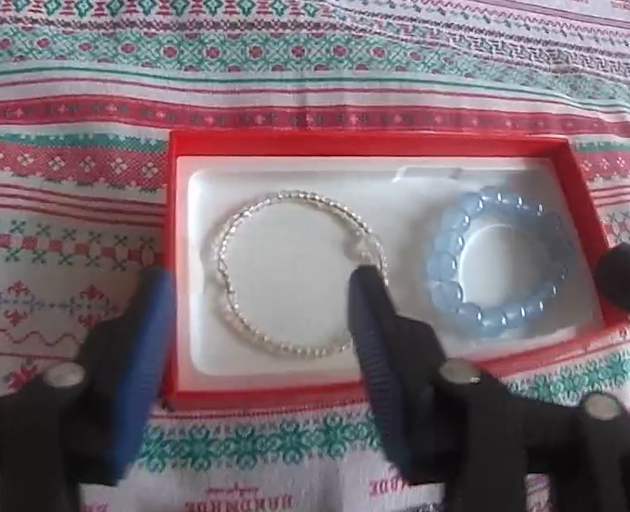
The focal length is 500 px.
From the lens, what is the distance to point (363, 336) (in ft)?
0.364

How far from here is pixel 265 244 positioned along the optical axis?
0.176m

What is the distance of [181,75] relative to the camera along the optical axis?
220 millimetres

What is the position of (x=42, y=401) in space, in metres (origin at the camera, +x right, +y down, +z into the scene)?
(-0.043, 0.026, 0.071)

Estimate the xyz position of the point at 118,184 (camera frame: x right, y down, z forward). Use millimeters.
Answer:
(-84, -29, 200)

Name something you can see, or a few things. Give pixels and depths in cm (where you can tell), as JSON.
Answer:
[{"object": "blue beaded bracelet", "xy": [515, 315]}, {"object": "red box", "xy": [182, 380], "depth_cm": 14.3}, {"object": "clear beaded bracelet", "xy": [235, 323]}]

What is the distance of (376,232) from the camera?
0.188m

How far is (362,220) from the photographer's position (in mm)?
188

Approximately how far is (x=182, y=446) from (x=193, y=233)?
0.081 meters

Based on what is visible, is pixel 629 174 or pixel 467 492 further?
pixel 629 174

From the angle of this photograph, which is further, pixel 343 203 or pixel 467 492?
pixel 343 203

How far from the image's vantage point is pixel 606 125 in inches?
10.81

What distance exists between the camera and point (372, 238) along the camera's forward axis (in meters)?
0.186

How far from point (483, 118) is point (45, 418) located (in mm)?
250

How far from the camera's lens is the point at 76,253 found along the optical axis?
7.12 inches

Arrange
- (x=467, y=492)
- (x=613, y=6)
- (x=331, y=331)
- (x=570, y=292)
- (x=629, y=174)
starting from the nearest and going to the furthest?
(x=467, y=492), (x=331, y=331), (x=570, y=292), (x=629, y=174), (x=613, y=6)

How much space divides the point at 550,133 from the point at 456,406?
9.22 inches

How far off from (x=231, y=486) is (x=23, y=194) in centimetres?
14.3
